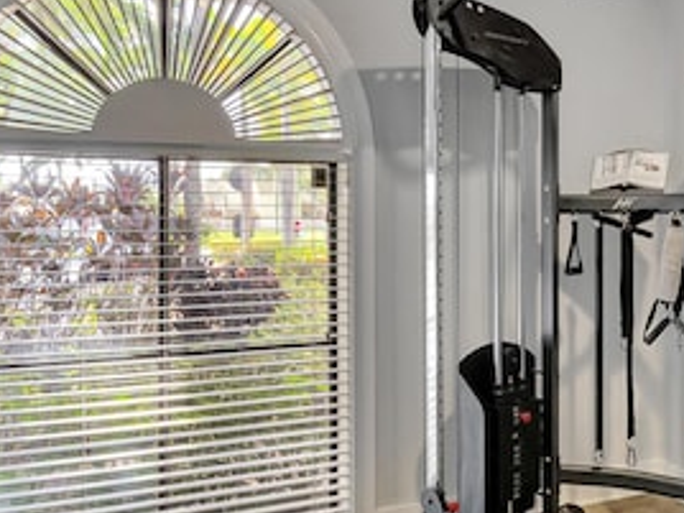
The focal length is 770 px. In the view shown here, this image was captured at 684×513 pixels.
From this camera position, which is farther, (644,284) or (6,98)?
(644,284)

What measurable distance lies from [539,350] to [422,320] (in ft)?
1.65

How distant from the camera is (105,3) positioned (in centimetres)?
273

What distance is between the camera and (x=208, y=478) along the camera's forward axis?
2.90 meters

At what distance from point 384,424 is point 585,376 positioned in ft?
3.04

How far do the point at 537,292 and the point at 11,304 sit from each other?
1.86 metres

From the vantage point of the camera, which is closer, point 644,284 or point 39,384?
point 39,384

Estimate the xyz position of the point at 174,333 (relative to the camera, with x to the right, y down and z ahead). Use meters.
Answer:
(-0.54, 0.26, 2.83)

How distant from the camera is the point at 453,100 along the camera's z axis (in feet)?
9.82

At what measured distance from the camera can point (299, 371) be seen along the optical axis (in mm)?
2950

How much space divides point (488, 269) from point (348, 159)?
0.72 meters

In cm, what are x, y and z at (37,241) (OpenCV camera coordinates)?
(-94, -6, 273)

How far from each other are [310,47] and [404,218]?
0.72m

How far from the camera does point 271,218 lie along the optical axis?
114 inches

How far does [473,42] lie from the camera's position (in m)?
2.57

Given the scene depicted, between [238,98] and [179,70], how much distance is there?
208mm

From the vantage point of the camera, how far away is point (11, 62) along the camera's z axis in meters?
2.69

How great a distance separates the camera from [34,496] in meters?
2.76

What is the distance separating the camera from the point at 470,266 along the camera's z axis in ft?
10.0

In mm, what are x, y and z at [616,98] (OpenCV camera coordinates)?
(1209, -699, 3201)
